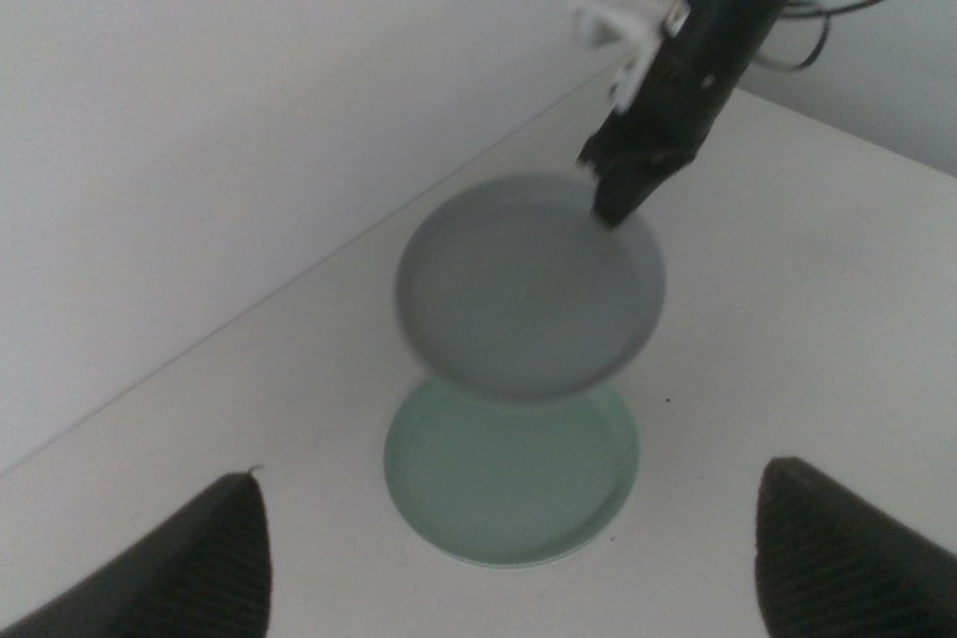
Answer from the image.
Work out how far the grey bowl at pixel [529, 291] is from the camera's viewpoint. I need it in cm. Roughly is fine.
About 54 cm.
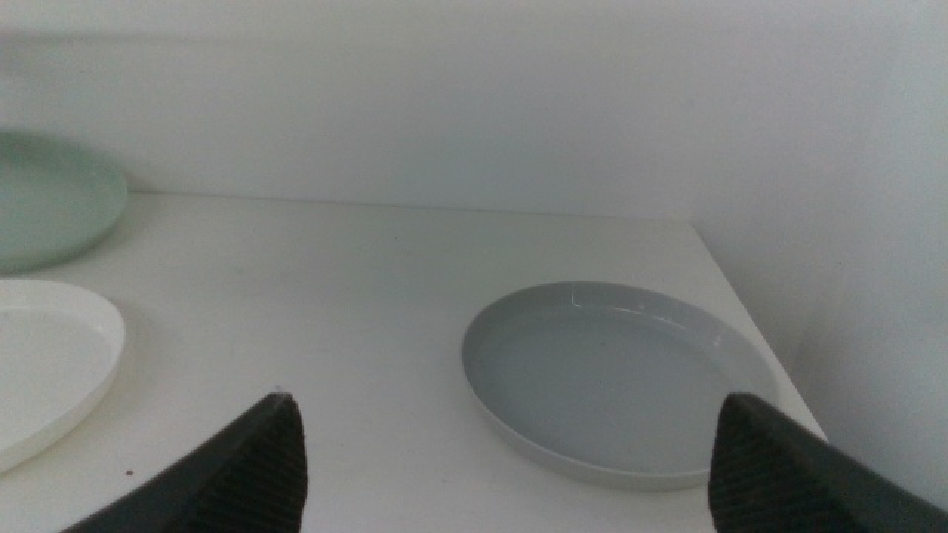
Work out how far the white bowl at pixel [43, 369] is from the camera's viewpoint. I need it in cm. Roughly is fine.
About 38 cm.
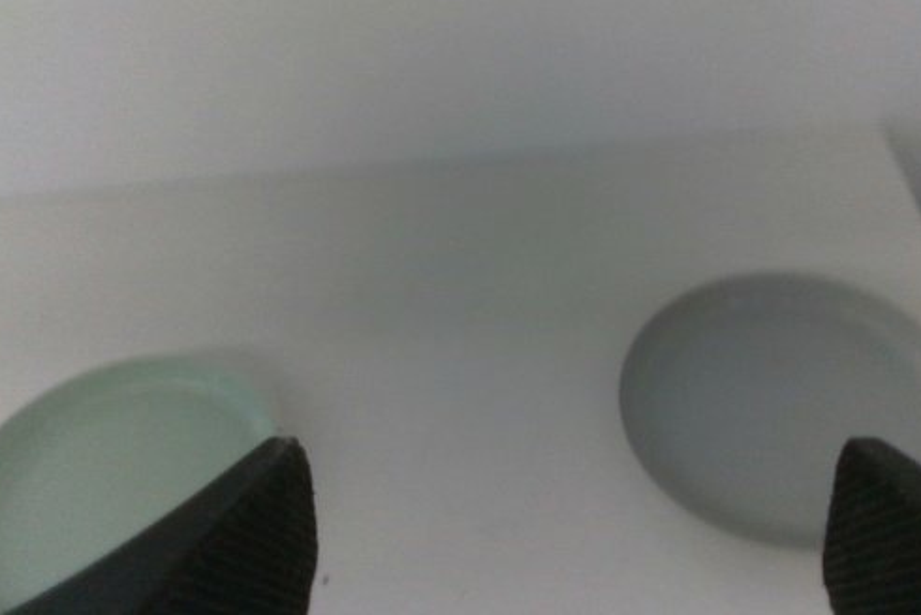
Work out how far the grey bowl at pixel [797, 405] is from the camera's viewpoint. I need it in cm. Roughly is fine.
About 48 cm.
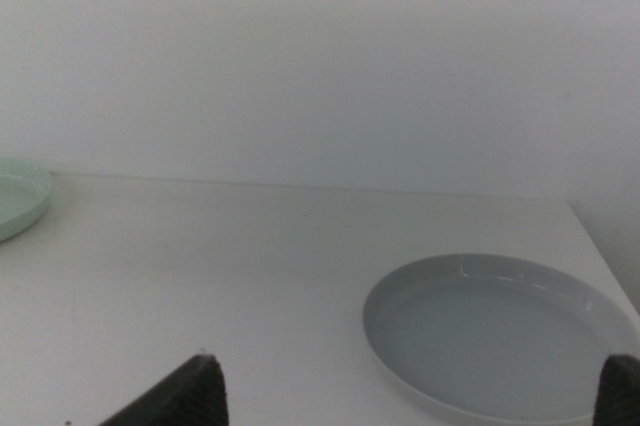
Work out how far the grey bowl at pixel [507, 338] is from the camera's viewpoint. I need it in cm. Roughly is fine.
About 42 cm.
